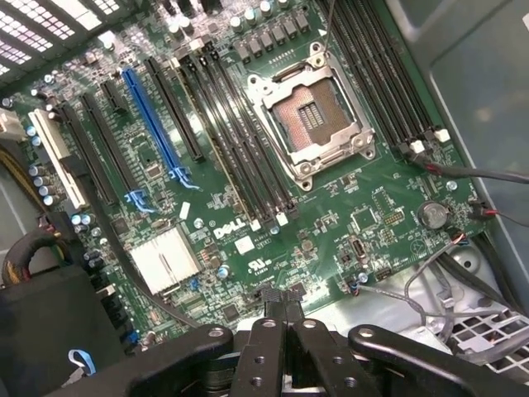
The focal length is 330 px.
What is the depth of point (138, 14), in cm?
26.7
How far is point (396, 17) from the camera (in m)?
0.255
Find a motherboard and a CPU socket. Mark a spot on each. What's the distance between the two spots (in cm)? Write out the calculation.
Motherboard: at (241, 131), depth: about 26.2 cm
CPU socket: at (307, 107), depth: about 26.0 cm
Offset across the image: about 5.6 cm
Depth offset = 26.2 - 26.0 = 0.2 cm
Total distance = sqrt(offset across the image^2 + depth offset^2) = sqrt(5.6^2 + 0.2^2) = 5.6 cm
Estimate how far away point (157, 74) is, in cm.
25.8
